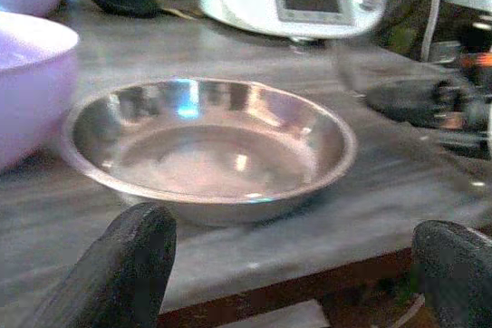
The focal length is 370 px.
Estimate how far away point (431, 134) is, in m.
0.239
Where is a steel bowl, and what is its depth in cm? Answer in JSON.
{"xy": [212, 147], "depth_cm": 24.5}
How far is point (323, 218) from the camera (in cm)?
20.5
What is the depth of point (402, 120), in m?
0.257
